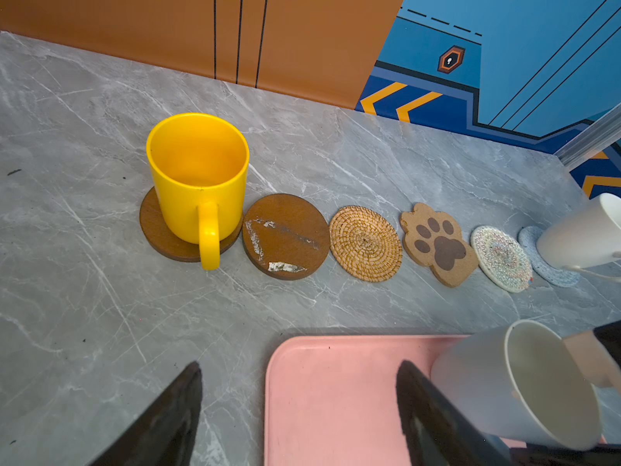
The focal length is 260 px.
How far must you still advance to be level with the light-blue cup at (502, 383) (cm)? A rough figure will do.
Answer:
6 cm or so.
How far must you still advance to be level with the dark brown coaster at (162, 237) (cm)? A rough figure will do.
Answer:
18 cm or so.
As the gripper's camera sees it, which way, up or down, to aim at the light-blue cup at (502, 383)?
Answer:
Camera frame says down.
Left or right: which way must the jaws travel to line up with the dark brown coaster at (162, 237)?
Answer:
I'm going with left.
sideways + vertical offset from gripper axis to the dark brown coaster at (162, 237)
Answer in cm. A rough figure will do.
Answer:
Shift 14 cm left and 4 cm down.
